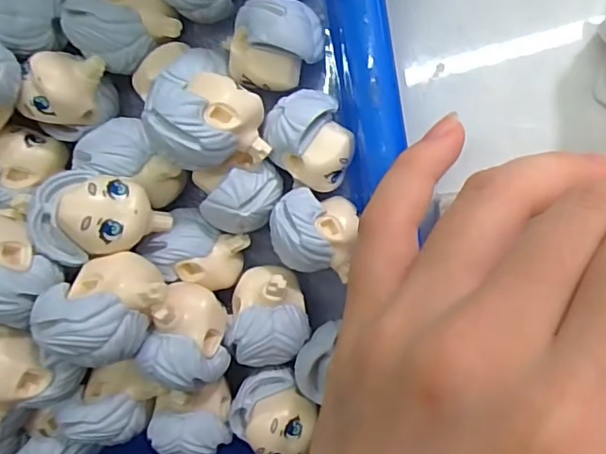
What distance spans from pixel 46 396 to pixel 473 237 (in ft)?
0.378

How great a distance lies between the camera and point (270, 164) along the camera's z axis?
15.2 cm

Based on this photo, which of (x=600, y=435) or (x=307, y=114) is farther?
(x=307, y=114)

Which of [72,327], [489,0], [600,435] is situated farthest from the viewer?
[489,0]

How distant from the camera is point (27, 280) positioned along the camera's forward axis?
14.1cm

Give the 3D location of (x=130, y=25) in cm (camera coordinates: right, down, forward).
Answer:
(-4.5, -5.5, 15.5)

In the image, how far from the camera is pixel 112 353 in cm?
13.9

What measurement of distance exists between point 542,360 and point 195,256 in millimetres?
103

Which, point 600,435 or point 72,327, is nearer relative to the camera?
point 600,435

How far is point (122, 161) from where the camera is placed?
156 mm

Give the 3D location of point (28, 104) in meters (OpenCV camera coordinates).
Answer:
(-0.070, -0.033, 0.159)

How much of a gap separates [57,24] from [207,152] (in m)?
0.062

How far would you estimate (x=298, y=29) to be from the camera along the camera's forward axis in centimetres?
14.0

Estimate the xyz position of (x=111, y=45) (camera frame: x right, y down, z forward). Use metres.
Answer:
(-0.050, -0.050, 0.156)

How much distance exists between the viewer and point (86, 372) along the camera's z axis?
15.9 cm

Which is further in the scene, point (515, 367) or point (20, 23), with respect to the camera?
point (20, 23)

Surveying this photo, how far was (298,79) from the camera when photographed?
0.153 m

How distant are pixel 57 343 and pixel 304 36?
0.095 meters

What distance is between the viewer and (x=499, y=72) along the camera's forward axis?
15.1 cm

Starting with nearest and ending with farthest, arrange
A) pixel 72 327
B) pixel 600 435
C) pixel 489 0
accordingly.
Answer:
1. pixel 600 435
2. pixel 72 327
3. pixel 489 0

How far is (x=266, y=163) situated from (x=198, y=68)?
3.0cm

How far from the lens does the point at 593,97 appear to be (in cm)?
14.8
